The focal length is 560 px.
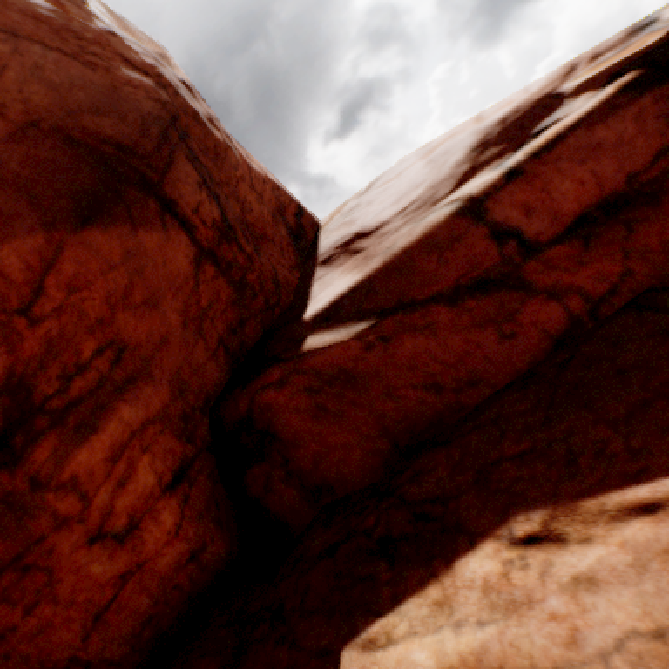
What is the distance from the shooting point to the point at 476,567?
188 inches

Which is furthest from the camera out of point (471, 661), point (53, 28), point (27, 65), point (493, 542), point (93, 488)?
point (53, 28)

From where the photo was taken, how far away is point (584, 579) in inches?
170

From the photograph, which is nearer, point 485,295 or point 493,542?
point 493,542

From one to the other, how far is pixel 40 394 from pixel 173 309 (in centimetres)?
193

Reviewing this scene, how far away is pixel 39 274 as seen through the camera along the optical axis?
16.4 ft

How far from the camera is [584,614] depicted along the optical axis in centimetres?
413

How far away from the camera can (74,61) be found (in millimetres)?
6181

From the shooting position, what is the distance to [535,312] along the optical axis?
265 inches

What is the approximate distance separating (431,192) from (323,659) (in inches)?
257

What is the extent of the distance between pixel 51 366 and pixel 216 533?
278cm

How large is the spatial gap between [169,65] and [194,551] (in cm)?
736

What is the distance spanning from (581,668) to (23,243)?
5543 millimetres

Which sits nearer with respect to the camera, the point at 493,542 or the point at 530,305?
the point at 493,542

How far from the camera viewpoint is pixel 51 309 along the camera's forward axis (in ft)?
16.3

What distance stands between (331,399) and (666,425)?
3.13m

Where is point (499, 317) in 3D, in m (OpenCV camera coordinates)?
(1.87, -0.22, 6.76)

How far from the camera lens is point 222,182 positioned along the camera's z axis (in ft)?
26.3

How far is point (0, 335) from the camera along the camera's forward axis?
15.2 feet

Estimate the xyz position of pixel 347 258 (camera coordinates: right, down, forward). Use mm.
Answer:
(160, -1189, 8624)

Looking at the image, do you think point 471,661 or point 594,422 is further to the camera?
point 594,422

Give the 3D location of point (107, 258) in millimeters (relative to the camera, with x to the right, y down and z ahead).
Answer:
(-2376, -794, 5518)

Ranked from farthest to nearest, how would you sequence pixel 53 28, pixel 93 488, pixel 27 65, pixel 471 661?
pixel 53 28, pixel 27 65, pixel 93 488, pixel 471 661
